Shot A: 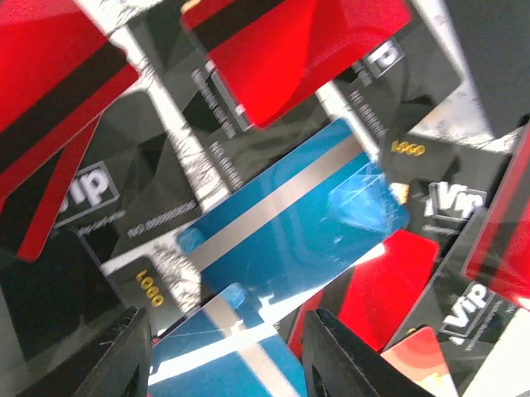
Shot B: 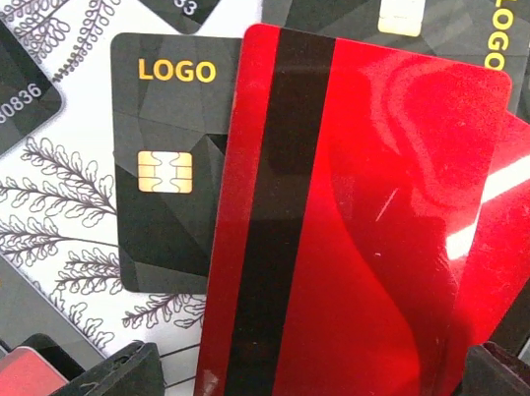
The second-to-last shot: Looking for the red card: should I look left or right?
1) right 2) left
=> 2
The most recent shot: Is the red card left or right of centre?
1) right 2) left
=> 1
